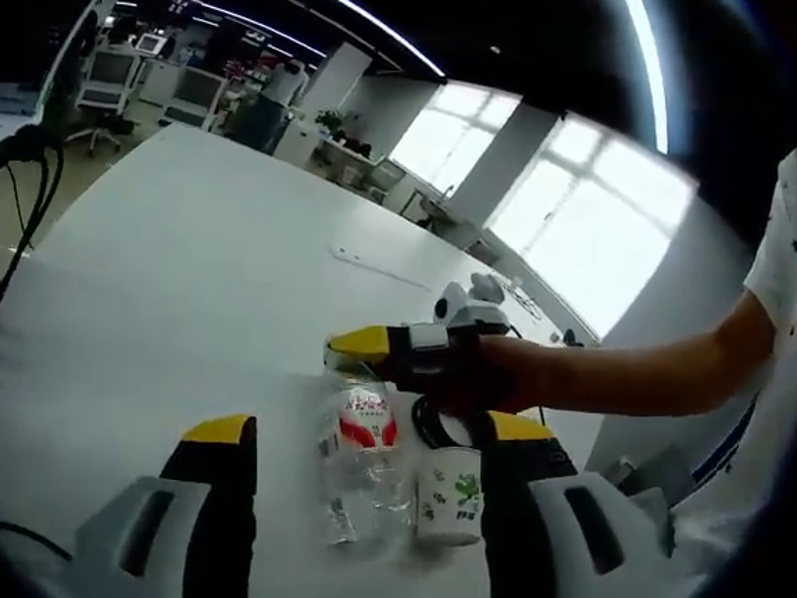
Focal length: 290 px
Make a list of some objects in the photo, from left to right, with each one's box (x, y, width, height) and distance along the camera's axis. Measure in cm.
1. office chair: [160, 67, 68, 65]; 174.8 cm
2. green potted plant: [315, 110, 29, 26]; 328.3 cm
3. clear plastic bottle: [319, 370, 92, 174]; 16.7 cm
4. white paper cup: [417, 447, 66, 100]; 18.0 cm

